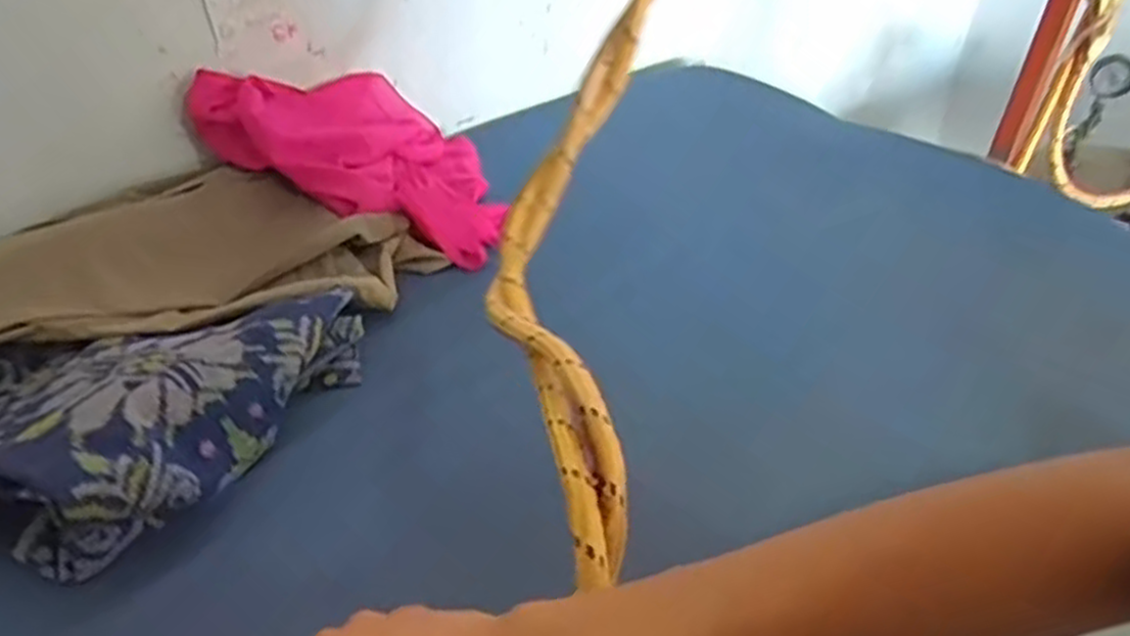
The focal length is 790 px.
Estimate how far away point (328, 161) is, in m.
0.78
